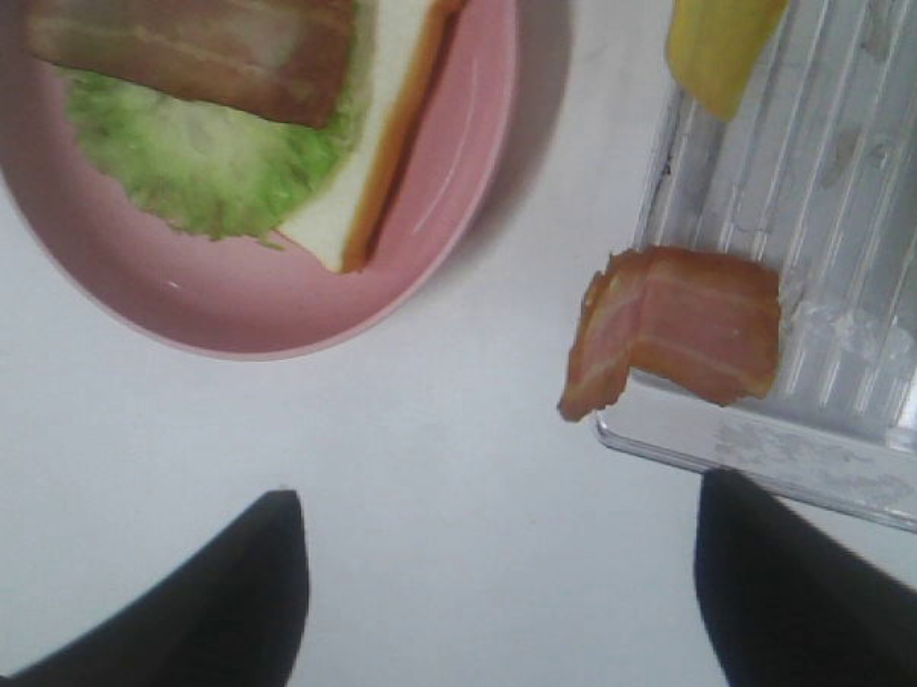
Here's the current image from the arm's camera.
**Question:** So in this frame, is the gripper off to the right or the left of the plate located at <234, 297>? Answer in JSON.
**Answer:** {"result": "right"}

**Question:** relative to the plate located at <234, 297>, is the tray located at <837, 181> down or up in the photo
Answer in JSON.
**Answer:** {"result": "up"}

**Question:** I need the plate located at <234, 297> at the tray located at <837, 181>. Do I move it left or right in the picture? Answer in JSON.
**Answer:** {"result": "right"}

